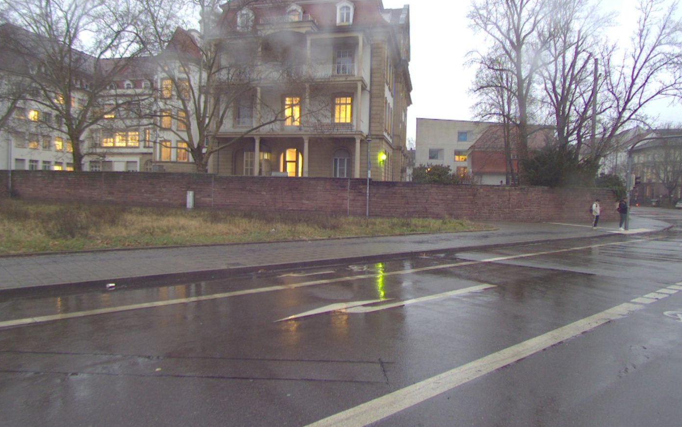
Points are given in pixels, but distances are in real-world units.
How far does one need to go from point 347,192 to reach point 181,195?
11549mm

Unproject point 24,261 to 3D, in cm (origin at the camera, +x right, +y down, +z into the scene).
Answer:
(-599, 88, 880)

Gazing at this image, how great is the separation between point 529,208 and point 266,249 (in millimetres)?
25179

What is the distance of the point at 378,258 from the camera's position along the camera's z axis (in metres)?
12.7

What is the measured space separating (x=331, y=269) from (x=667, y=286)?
6.26 metres

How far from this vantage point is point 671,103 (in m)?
34.1

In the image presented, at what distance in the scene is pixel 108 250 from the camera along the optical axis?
10.5 metres

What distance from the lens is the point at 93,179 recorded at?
3465 cm

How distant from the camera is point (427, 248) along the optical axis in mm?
14424

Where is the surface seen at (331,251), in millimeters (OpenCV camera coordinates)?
(-250, 958, 12725)

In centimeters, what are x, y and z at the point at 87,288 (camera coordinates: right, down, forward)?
(-414, 118, 771)

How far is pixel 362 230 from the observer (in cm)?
1794

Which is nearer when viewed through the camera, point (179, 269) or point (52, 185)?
point (179, 269)

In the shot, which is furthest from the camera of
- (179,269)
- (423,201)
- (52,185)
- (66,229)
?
(52,185)

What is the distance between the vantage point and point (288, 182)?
102 ft

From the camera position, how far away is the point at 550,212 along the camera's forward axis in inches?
1334

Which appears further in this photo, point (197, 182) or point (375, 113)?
point (375, 113)

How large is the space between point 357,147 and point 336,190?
10401mm

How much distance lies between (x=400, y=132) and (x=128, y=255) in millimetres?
49438

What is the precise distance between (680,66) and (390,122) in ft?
78.3

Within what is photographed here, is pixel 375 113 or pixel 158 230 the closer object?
pixel 158 230

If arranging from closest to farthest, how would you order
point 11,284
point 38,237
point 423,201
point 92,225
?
1. point 11,284
2. point 38,237
3. point 92,225
4. point 423,201

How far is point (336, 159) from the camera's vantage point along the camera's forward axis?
146 feet
